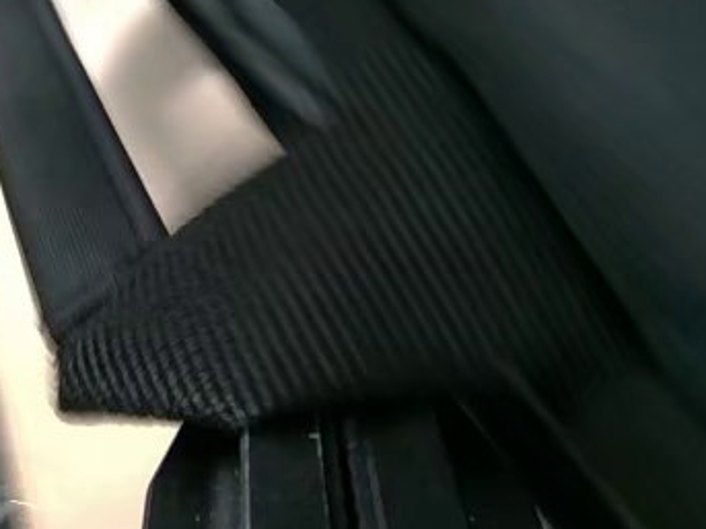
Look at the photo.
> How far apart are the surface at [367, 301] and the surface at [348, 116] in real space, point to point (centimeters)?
2.5 cm
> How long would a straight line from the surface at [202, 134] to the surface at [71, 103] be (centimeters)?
2.2 cm
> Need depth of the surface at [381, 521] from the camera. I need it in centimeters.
6.5 cm
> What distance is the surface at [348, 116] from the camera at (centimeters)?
8.8 cm
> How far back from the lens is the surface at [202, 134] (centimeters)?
11.5 cm
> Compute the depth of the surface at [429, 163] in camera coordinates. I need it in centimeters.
8.4 cm
